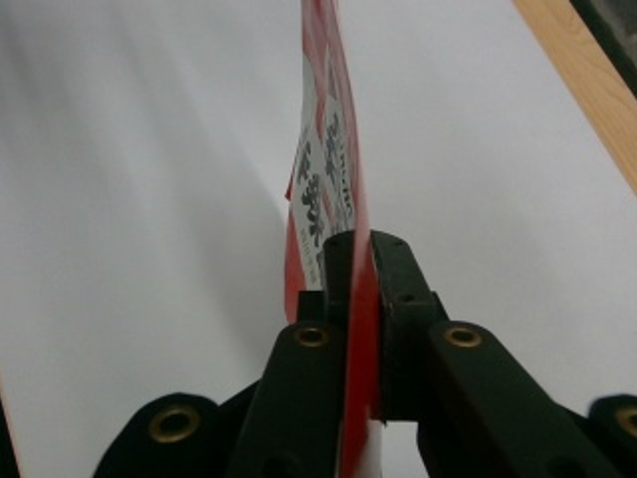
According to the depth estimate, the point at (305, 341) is 7 cm from the camera.
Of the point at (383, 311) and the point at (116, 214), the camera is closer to the point at (383, 311).
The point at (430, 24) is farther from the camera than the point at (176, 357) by 11 cm.
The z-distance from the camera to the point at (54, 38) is 34 cm.
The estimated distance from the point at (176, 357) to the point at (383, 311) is 24 cm.
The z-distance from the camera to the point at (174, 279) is 30 cm.
